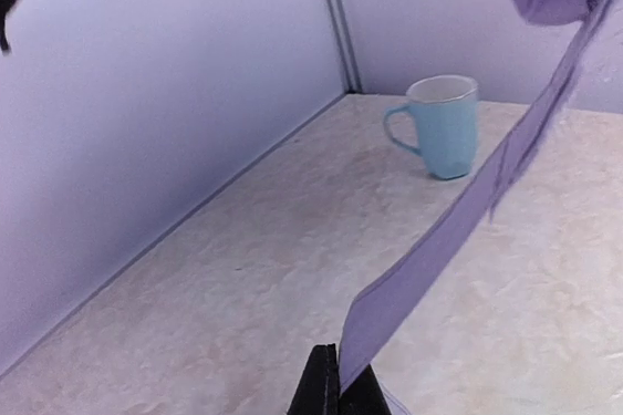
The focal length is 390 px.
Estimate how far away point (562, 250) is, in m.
0.326
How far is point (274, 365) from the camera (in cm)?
30.4
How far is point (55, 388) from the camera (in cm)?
30.1
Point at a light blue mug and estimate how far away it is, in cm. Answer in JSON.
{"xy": [442, 127], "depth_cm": 42.7}
